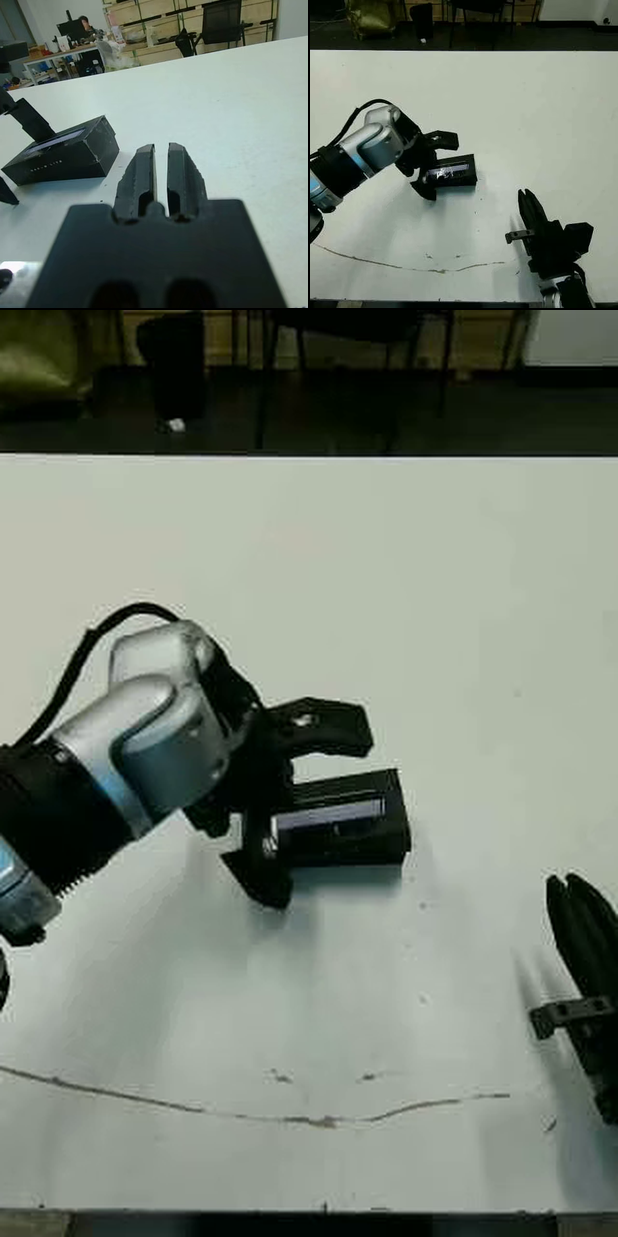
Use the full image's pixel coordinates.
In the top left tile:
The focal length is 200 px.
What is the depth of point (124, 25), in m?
2.656
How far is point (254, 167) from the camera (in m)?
0.185
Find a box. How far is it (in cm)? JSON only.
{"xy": [66, 164], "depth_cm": 21.3}
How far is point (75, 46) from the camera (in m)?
3.569
